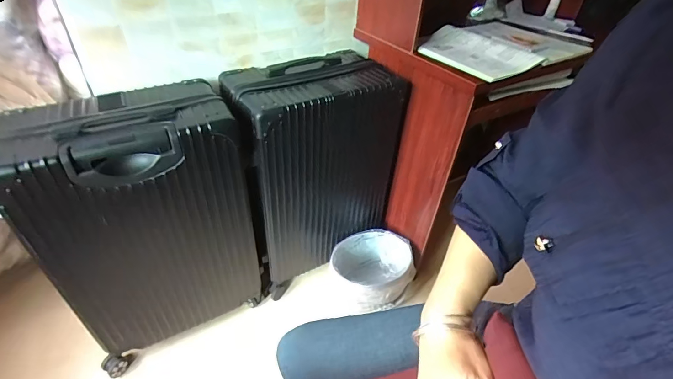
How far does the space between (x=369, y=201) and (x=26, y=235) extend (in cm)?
86.3

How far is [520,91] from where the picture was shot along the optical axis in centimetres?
91.0

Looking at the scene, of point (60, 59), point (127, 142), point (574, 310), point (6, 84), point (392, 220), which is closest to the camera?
point (574, 310)

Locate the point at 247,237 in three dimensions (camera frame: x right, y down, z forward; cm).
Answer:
(-23.9, 13.0, 93.6)

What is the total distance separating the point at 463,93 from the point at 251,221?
0.597 metres

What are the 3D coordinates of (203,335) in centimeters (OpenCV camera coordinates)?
(-39.1, 42.8, 101.7)

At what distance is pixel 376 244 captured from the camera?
46.06 inches

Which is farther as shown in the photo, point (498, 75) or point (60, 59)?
point (60, 59)

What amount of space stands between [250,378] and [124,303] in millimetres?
434

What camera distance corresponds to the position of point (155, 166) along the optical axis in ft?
2.184

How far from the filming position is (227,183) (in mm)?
774

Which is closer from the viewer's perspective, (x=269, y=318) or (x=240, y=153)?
(x=240, y=153)

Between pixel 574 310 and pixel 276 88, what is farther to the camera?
pixel 276 88

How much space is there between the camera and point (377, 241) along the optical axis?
3.820 ft

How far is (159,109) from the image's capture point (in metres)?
0.699

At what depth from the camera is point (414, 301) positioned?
111.3cm

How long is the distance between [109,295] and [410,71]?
2.912ft

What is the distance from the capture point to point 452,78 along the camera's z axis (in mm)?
825

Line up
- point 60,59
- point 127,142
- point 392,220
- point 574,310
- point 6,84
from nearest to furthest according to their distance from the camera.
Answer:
point 574,310 → point 127,142 → point 6,84 → point 60,59 → point 392,220

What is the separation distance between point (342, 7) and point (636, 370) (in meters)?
0.982

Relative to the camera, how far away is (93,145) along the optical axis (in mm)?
611

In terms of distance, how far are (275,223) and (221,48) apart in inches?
18.84

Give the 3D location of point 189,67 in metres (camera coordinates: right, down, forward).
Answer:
(-0.370, -0.307, 0.877)
